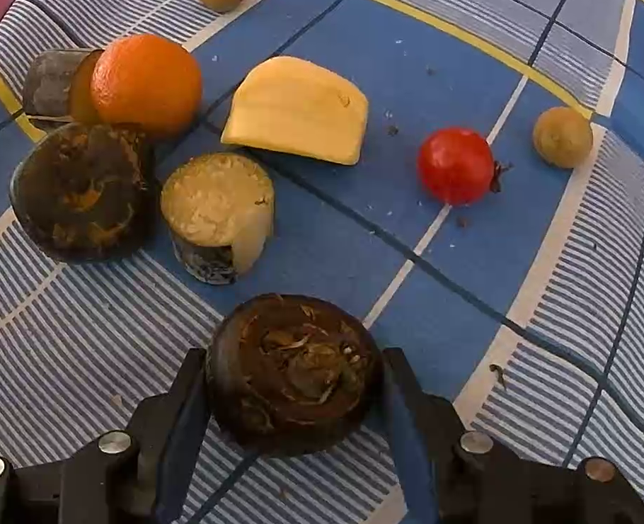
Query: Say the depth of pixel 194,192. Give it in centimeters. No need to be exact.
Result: ~12cm
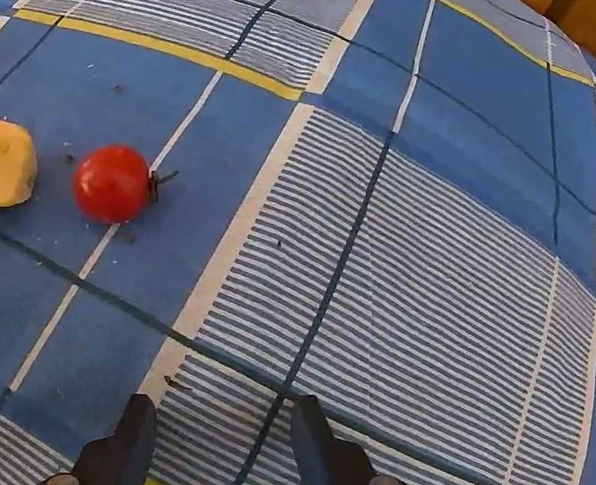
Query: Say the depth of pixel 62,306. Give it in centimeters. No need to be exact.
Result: ~12cm
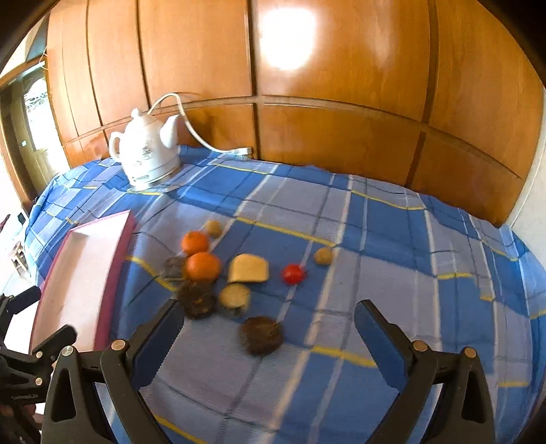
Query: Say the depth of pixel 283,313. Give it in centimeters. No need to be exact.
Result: ~23cm
